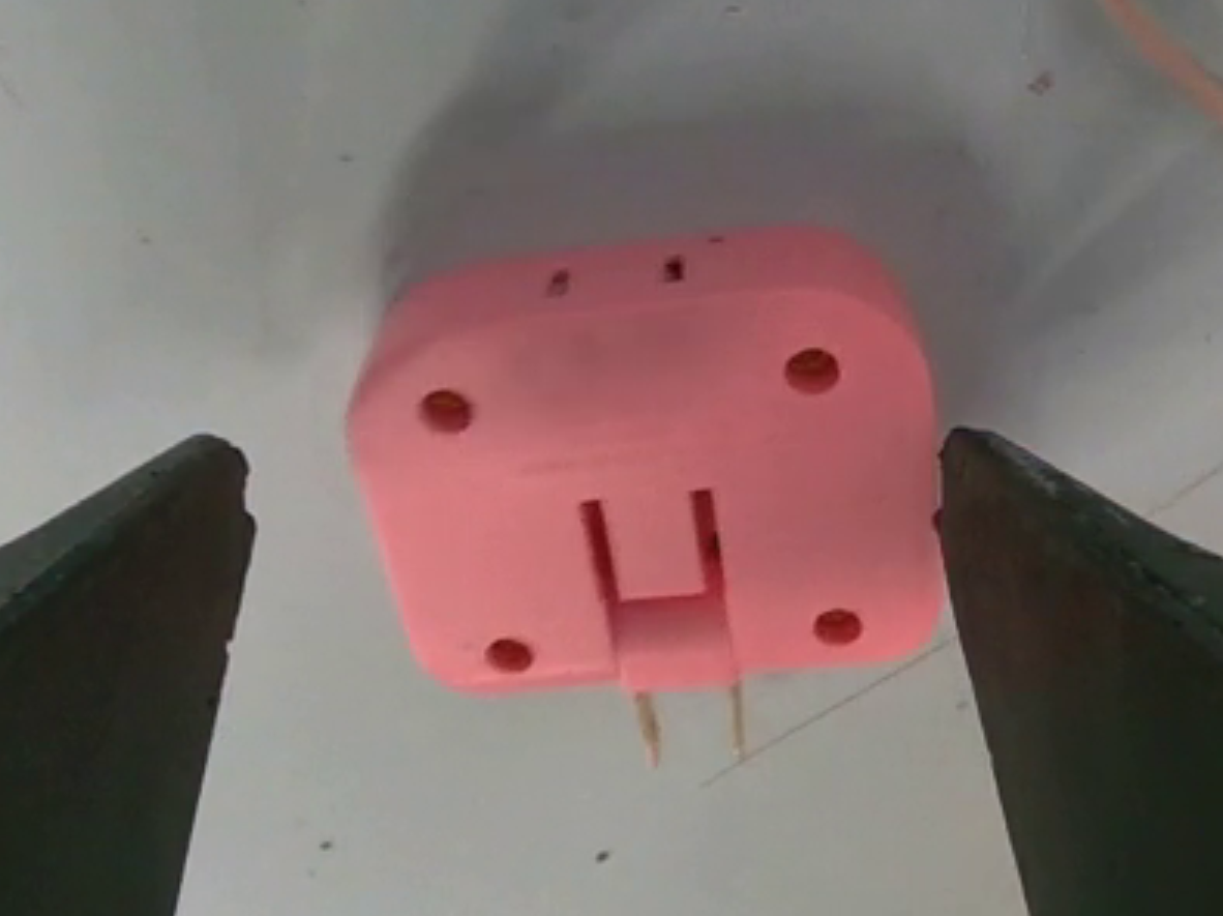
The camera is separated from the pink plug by 14.6 centimeters.
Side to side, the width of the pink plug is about 6.3 centimeters.
